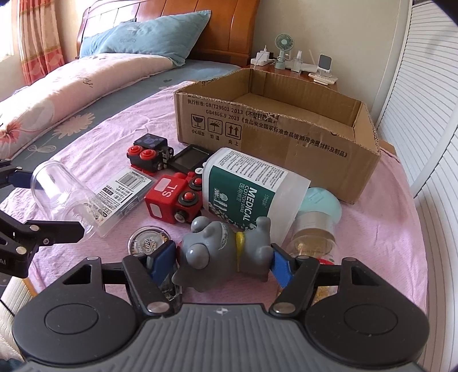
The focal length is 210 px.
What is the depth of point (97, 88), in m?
0.584
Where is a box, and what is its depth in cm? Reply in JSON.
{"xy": [299, 126], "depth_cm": 19.5}
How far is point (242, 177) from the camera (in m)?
0.159
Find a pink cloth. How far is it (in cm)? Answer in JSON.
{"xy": [379, 230], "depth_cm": 20.2}
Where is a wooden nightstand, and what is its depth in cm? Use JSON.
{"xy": [269, 67], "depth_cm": 94.7}
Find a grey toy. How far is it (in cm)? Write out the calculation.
Location: (213, 252)
Endpoints: (179, 254), (273, 254)
Span in the image = 273 - 179 = 94 px
Physical span ≈ 5.7 cm
Distance = focal length × physical span / span in the image = 210 × 5.7 / 94 = 12.7 cm
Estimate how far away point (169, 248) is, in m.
0.119
